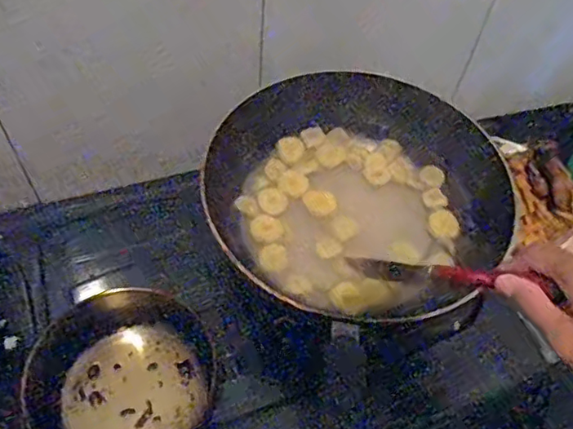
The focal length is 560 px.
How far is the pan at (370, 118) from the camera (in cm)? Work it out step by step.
Edges: (201, 198), (516, 198)
True size ~ 31.4 cm
Size in the image = 516 - 201 = 315 px
Distance from the camera = focal length * true size / size in the image = 560 * 31.4 / 315 = 55.8 cm
